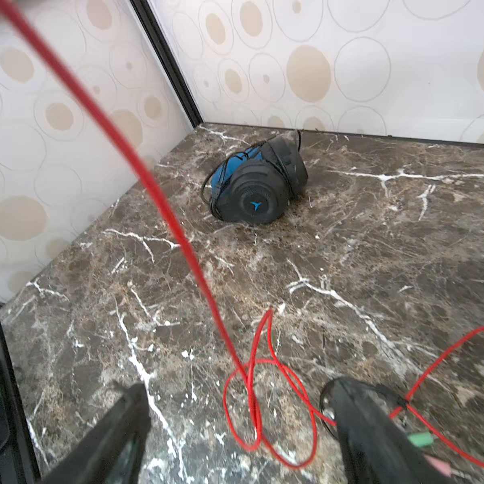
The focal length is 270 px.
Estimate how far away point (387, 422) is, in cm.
7.3
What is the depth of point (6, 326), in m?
0.576
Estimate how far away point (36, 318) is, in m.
0.555
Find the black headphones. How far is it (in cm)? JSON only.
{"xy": [261, 177], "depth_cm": 41.2}
